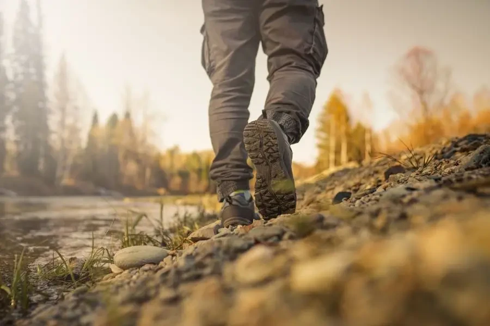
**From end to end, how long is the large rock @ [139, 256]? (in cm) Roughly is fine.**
13cm

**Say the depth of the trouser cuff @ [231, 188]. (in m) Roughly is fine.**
1.38m

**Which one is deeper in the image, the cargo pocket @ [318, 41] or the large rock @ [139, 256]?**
the cargo pocket

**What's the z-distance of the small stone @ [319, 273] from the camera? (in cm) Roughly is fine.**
63cm

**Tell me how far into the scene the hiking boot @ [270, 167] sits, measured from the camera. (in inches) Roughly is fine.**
46in

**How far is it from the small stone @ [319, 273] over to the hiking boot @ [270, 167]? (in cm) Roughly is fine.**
55cm

